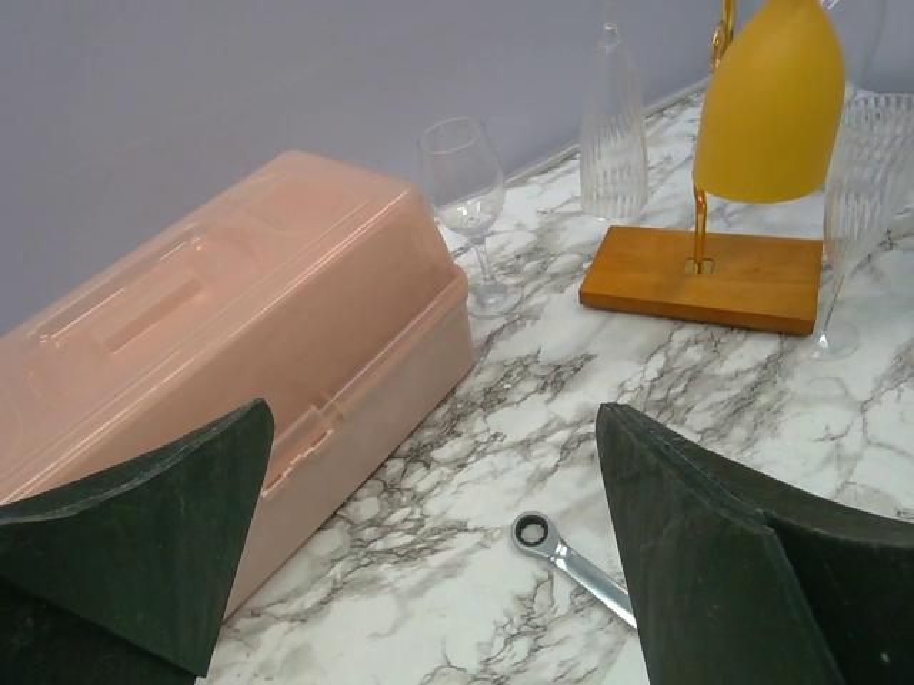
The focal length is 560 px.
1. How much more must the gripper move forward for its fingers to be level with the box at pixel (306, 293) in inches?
About 8 inches.
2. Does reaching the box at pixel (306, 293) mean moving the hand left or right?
Left.
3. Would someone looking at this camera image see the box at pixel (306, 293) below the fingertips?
No.
